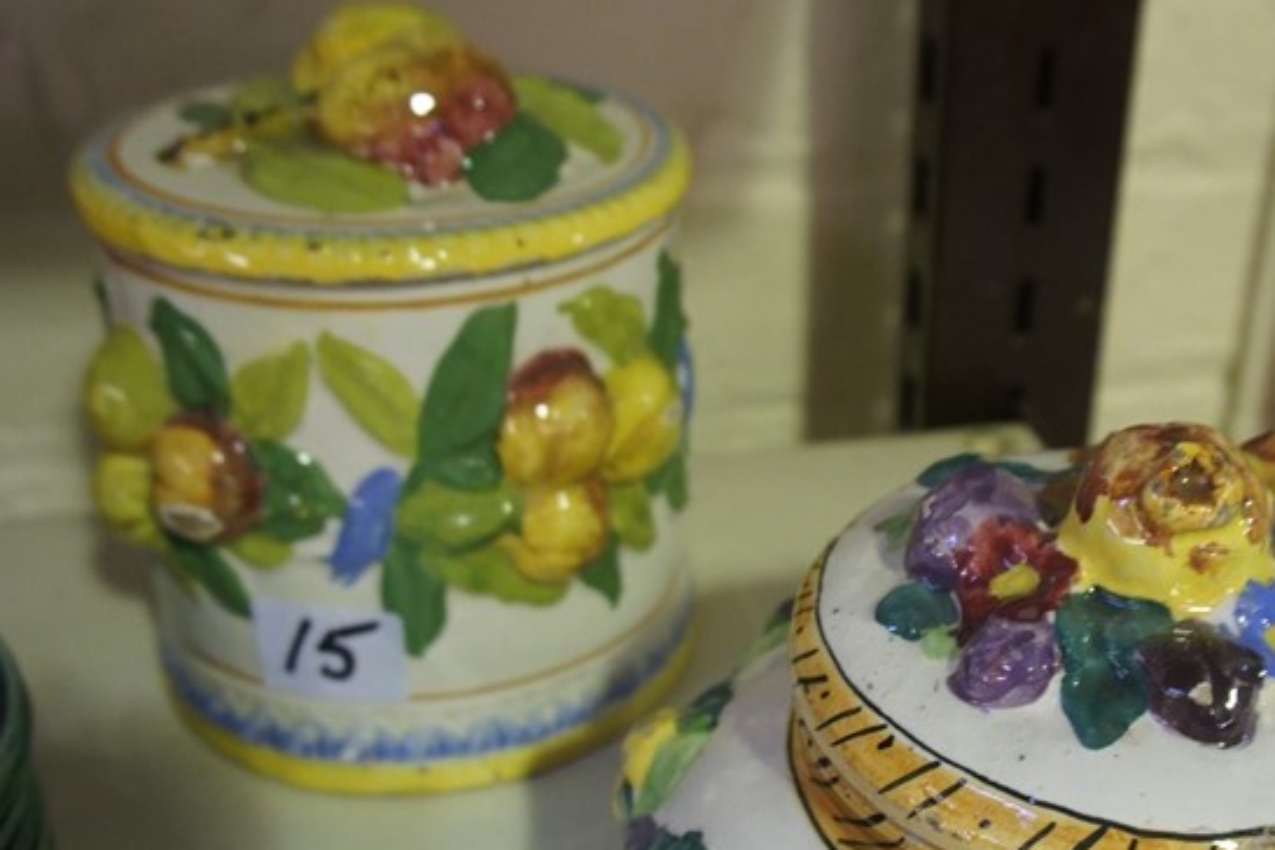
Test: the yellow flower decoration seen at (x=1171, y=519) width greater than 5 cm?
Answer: no
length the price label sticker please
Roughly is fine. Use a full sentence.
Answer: The length of the price label sticker is about 3 cm.
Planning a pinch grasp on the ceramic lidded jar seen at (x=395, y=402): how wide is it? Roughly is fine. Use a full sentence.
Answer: For the ceramic lidded jar seen at (x=395, y=402), the width is 11 cm.
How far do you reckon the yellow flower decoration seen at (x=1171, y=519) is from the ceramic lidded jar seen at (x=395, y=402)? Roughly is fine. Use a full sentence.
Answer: The distance from the yellow flower decoration seen at (x=1171, y=519) to the ceramic lidded jar seen at (x=395, y=402) is 17 cm.
